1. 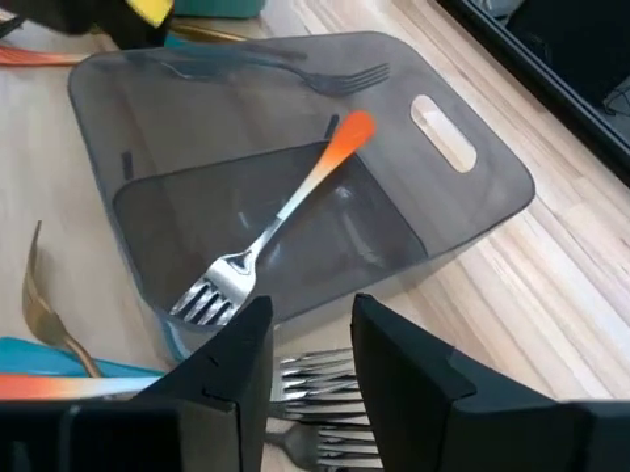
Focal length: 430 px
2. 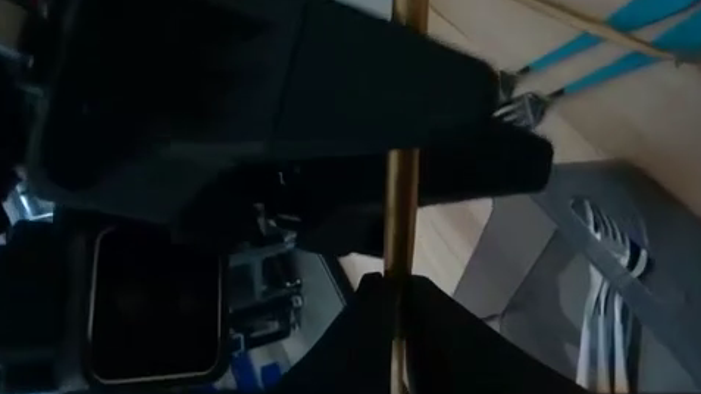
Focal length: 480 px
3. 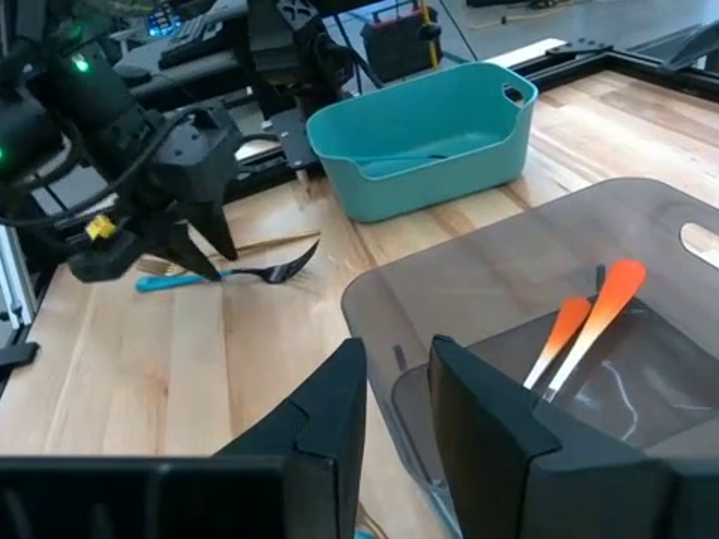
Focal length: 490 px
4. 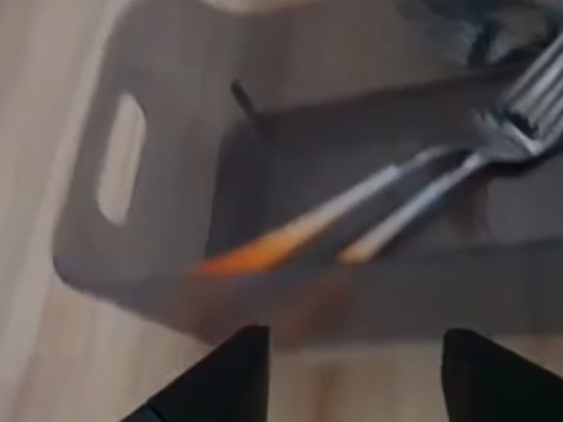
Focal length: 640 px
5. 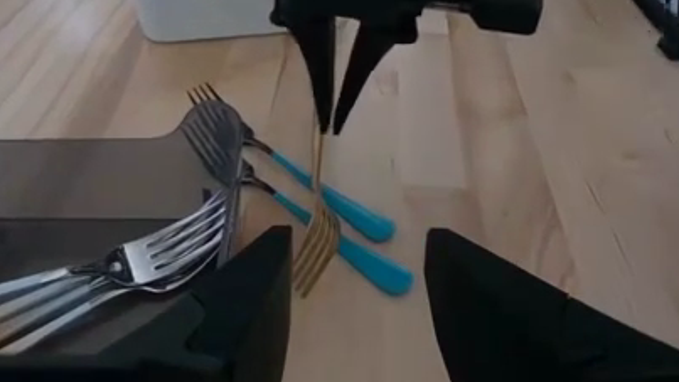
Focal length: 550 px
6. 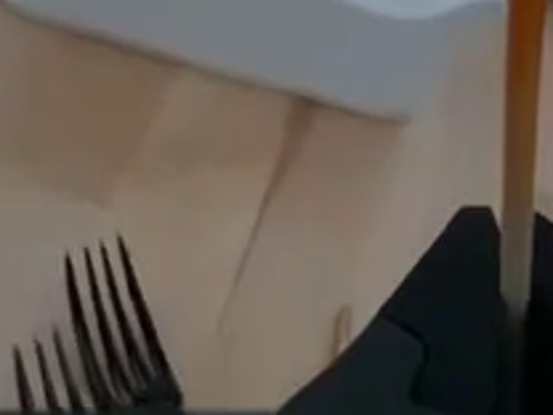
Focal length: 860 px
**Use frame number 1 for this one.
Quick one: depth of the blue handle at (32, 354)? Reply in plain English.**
The camera is separated from the blue handle at (32, 354) by 17.7 centimeters.

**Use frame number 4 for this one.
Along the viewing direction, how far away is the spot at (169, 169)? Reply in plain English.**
The image puts the spot at (169, 169) at a depth of 28.6 centimeters.

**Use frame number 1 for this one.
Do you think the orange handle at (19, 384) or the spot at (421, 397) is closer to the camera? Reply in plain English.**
Looking at the orange handle at (19, 384) and the spot at (421, 397), the camera sits closer to the spot at (421, 397).

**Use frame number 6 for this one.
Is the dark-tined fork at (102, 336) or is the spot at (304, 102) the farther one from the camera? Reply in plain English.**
Between the dark-tined fork at (102, 336) and the spot at (304, 102), the more distant from the lens is the spot at (304, 102).

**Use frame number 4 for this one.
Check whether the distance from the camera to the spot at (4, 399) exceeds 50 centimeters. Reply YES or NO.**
NO

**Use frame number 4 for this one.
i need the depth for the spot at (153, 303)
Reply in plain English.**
Relative to the camera, the spot at (153, 303) sits at a depth of 21.6 centimeters.

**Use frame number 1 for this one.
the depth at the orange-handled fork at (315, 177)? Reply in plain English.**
From the look of it, the orange-handled fork at (315, 177) is 27.1 centimeters from the camera.

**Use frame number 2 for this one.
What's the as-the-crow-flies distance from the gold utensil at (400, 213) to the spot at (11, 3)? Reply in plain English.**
The Euclidean distance from the gold utensil at (400, 213) to the spot at (11, 3) measures 8.6 centimeters.

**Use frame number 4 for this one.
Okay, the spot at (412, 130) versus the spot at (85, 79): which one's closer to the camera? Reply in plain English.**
Between the spot at (412, 130) and the spot at (85, 79), the lens is nearest to the spot at (412, 130).

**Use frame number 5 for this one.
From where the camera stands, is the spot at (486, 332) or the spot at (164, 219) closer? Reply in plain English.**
Of the spot at (486, 332) and the spot at (164, 219), nearest the camera position is the spot at (486, 332).

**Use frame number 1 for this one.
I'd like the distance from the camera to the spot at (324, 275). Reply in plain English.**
Relative to the camera, the spot at (324, 275) sits at a depth of 25.2 centimeters.

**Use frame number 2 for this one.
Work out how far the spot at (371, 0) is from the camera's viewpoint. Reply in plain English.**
From the lens, the spot at (371, 0) is about 38.1 centimeters away.

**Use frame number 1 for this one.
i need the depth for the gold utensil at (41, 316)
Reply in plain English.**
In camera coordinates, the gold utensil at (41, 316) has a depth of 17.9 centimeters.

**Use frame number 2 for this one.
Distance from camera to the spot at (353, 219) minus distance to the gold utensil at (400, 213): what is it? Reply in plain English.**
Seen from the camera, the spot at (353, 219) lies further off than the gold utensil at (400, 213) by about 4.8 centimeters.

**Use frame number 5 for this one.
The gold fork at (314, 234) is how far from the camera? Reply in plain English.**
The gold fork at (314, 234) has a depth from the camera of 31.0 centimeters.

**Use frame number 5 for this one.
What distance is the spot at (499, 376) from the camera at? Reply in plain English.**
Measured from the camera, the spot at (499, 376) is 7.7 centimeters away.

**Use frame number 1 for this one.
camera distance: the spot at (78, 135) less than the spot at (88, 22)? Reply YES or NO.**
NO

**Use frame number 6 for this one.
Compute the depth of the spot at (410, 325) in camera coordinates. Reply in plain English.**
Along the camera's viewing axis, the spot at (410, 325) is 7.3 centimeters out.

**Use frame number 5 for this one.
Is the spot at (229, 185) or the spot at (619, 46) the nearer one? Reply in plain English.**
Depth-wise, of the spot at (229, 185) and the spot at (619, 46), the nearer is the spot at (229, 185).

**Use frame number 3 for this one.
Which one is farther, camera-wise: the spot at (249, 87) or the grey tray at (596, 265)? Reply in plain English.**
Given the spot at (249, 87) and the grey tray at (596, 265), the farther one from the lens is the spot at (249, 87).

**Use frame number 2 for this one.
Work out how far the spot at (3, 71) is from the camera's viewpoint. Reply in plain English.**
The camera's distance to the spot at (3, 71) comes out to 10.0 centimeters.

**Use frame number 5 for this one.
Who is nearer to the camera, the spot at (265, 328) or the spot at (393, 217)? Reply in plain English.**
Out of the spot at (265, 328) and the spot at (393, 217), closest to the camera is the spot at (265, 328).

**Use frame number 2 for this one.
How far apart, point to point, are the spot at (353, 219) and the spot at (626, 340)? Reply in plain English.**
Straight-line distance, the spot at (353, 219) to the spot at (626, 340): 19.9 centimeters.

